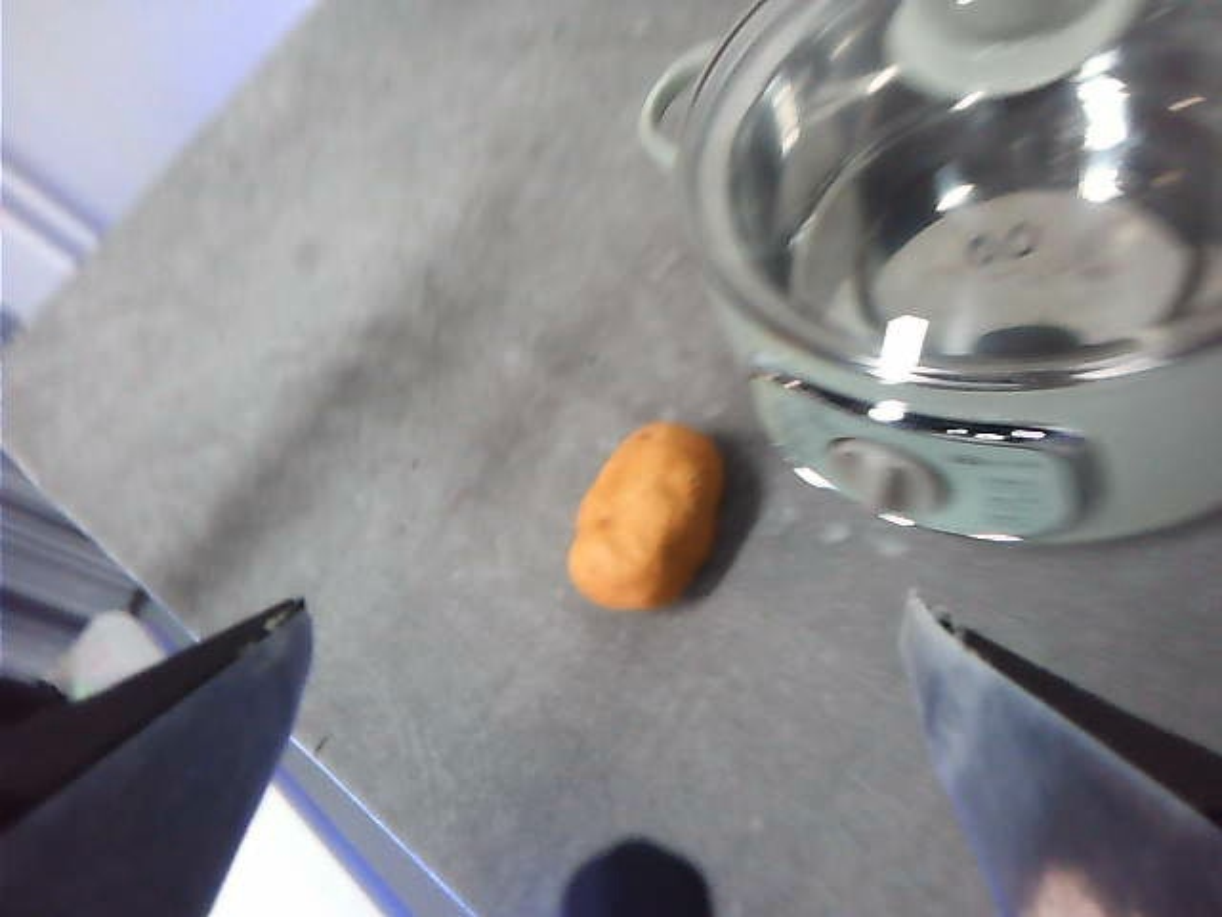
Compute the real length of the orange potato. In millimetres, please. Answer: about 87 mm
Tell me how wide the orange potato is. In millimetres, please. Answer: about 61 mm
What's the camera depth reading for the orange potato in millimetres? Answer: about 368 mm
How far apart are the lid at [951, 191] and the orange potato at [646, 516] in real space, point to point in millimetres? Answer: about 212 mm
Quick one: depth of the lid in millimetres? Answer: about 407 mm
